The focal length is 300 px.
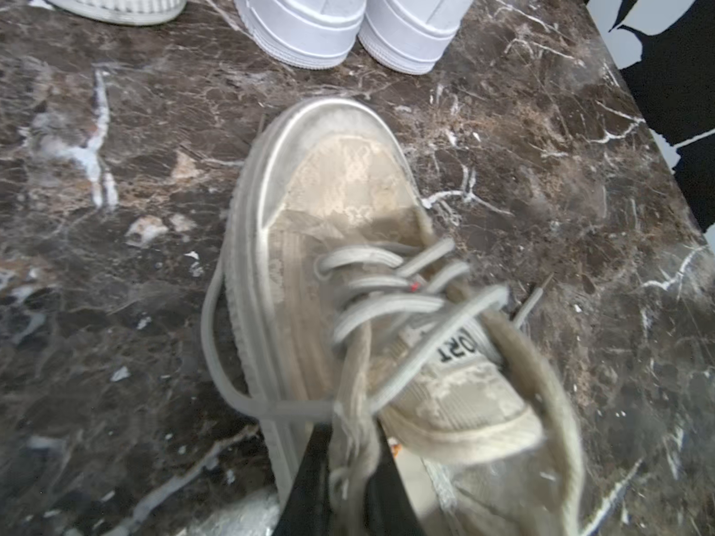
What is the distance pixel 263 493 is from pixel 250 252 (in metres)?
0.097

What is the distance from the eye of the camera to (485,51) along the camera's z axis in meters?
0.311

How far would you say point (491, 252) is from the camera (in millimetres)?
233

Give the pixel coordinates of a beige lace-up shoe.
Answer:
(336, 209)

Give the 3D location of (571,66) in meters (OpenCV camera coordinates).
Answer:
(0.269, -0.240, 0.391)

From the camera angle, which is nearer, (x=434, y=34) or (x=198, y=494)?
(x=198, y=494)

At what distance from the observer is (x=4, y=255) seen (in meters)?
0.109

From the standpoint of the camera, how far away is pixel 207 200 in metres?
0.150

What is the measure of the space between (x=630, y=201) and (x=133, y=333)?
47.5 cm

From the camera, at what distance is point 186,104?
15.8 cm

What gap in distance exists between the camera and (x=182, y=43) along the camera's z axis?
0.165 meters

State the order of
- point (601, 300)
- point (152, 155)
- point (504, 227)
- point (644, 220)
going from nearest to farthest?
point (152, 155), point (504, 227), point (601, 300), point (644, 220)

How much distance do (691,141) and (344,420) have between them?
659 millimetres

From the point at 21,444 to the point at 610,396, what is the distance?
0.349 meters

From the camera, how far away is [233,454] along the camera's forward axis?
0.128 metres

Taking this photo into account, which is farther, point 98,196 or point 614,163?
point 614,163

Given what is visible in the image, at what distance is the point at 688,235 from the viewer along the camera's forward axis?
1.309 ft

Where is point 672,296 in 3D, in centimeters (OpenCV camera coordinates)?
(32.9, 2.7, 33.7)
